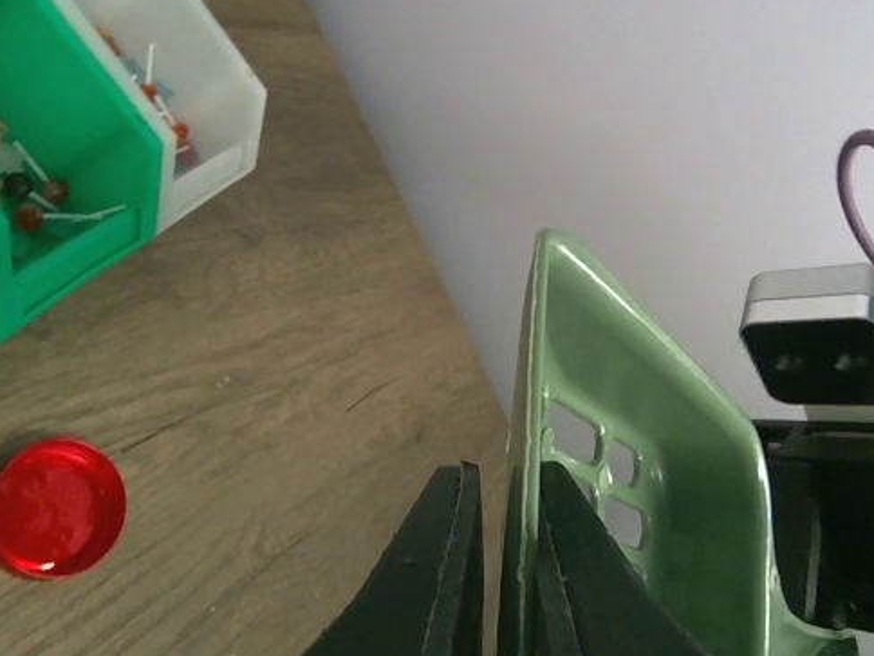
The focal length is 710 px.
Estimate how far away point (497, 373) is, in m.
0.82
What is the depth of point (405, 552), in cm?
6.7
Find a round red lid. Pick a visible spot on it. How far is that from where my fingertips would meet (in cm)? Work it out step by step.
Where the fingertips would meet: at (501, 504), depth: about 9.5 cm
Round red lid: at (53, 506), depth: about 34.1 cm
Forward = object depth - fingertip depth = 34.1 - 9.5 = 24.6 cm
Right of the fingertips: about -21.7 cm
Down from the fingertips: about 9.2 cm
Distance = sqrt(forward^2 + right^2 + down^2) = sqrt(24.6^2 + (-21.7)^2 + 9.2^2) = 34.1 cm
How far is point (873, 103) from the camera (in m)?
0.66
